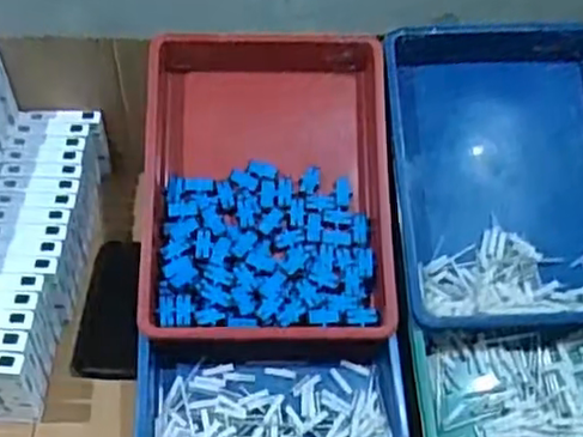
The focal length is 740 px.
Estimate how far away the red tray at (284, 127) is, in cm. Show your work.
Edges: (268, 35), (268, 340)
Real size ≈ 30.1 cm
Size in the image = 340 − 35 = 305 px
Depth = focal length × real size / size in the image = 740 × 30.1 / 305 = 73.0 cm
